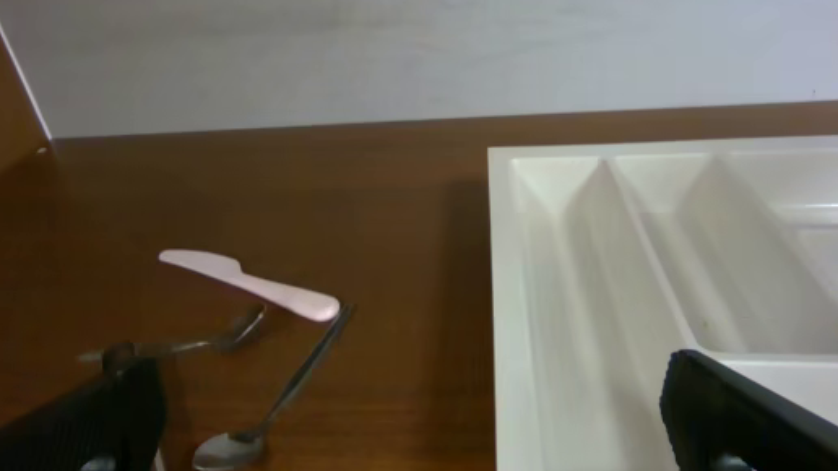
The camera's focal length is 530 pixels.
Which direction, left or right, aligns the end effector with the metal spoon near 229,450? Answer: From what I can see, left.
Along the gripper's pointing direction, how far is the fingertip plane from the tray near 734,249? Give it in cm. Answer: 23.2 centimeters forward.
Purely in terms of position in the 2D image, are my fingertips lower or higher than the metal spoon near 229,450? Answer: In the 2D image, the fingertips appear higher than the metal spoon near 229,450.
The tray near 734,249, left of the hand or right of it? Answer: I'd say right.
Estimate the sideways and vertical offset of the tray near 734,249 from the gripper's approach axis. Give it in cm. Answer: Aligning the claw with the tray near 734,249 in the gripper's frame takes 21.5 centimeters to the right and 11.7 centimeters down.
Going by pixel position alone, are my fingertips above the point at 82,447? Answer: Yes.
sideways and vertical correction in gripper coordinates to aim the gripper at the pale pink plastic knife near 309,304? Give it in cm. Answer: The gripper should go 7.4 centimeters to the left and 15.4 centimeters down.
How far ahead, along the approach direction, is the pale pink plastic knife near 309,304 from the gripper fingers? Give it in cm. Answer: It's 22.0 centimeters.
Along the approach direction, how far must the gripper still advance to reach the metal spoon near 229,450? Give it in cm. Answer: The metal spoon near 229,450 is 11.2 centimeters ahead.
